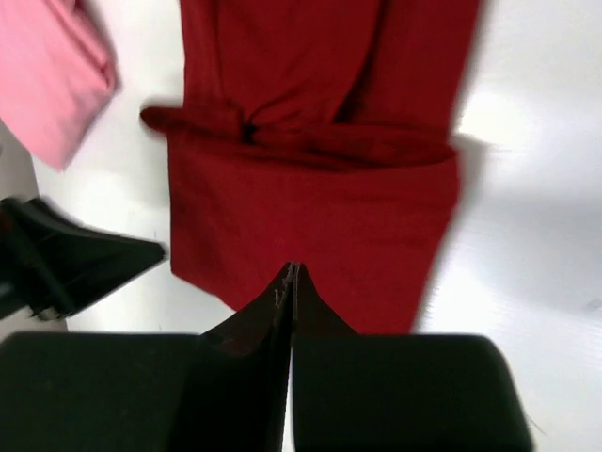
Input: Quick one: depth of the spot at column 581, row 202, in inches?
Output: ~8.0 in
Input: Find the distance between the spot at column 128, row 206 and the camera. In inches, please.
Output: ~18.2 in
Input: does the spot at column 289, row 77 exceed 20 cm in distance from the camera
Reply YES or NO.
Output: YES
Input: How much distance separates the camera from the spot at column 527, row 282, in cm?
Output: ~22.9 cm
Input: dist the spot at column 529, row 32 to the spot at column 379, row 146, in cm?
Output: ~10.2 cm
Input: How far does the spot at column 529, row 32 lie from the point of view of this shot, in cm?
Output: ~19.8 cm
